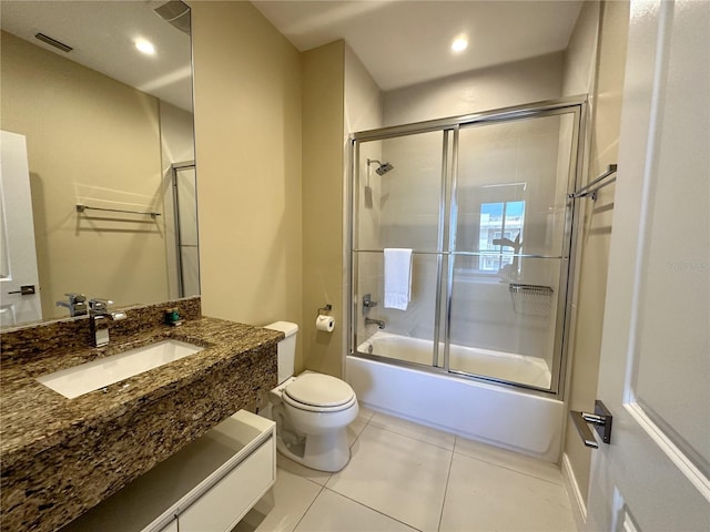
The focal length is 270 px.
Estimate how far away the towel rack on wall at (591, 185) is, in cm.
121.4
